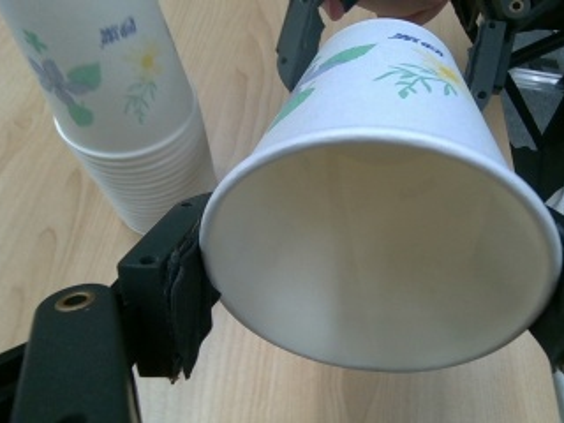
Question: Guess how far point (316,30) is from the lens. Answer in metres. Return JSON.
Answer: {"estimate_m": 0.169}

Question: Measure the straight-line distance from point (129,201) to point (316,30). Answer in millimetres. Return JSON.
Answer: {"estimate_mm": 145}

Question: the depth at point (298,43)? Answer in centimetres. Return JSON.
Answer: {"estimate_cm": 15.6}

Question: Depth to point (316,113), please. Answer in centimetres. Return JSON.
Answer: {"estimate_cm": 6.4}

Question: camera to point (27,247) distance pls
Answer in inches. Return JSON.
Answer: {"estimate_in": 10.8}

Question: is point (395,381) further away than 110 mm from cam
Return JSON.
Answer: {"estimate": true}

